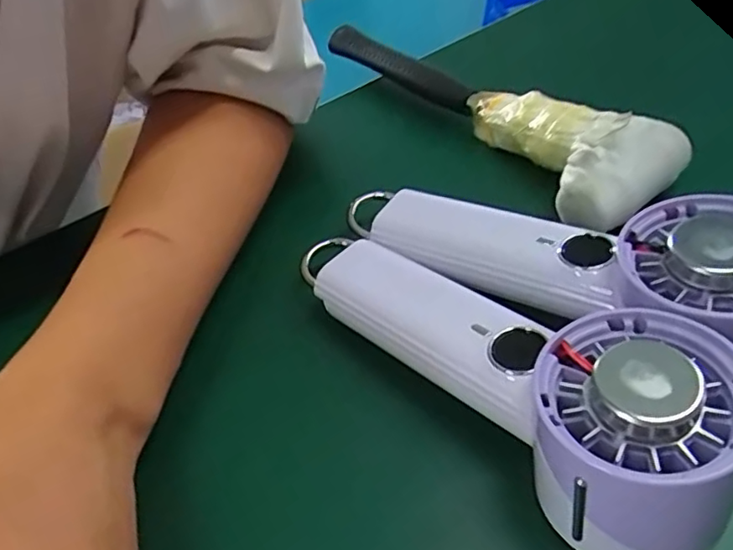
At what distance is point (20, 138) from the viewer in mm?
264

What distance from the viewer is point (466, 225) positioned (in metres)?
0.290

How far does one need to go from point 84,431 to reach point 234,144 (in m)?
0.155

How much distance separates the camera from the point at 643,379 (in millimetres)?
178

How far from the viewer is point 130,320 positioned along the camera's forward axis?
0.242 meters

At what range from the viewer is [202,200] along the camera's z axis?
284 millimetres

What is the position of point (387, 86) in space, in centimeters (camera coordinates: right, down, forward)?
(1.4, -12.8, 41.0)

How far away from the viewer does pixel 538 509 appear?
0.226m

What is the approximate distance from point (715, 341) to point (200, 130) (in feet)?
0.771

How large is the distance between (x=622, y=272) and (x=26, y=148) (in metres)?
0.259

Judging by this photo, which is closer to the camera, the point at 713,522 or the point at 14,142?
the point at 713,522

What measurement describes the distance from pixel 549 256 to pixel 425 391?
0.252 ft

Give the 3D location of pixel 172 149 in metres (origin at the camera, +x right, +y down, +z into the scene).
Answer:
(-0.092, -0.059, 0.285)

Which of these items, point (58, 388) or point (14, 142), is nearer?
point (58, 388)

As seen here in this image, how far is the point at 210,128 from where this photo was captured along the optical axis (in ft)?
0.969

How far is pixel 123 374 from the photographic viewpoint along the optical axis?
9.02 inches

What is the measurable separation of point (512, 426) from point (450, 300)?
0.194 ft

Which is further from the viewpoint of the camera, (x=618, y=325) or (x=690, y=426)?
(x=618, y=325)

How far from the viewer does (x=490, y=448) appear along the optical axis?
0.771 ft

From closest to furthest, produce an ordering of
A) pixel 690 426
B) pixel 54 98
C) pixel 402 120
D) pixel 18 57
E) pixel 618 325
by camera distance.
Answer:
pixel 690 426, pixel 618 325, pixel 18 57, pixel 54 98, pixel 402 120

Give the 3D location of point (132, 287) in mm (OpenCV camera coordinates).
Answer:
(-97, 5, 250)

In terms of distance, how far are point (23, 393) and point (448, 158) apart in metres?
0.232

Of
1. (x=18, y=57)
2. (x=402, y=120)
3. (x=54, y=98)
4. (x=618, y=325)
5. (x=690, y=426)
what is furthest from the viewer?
(x=402, y=120)
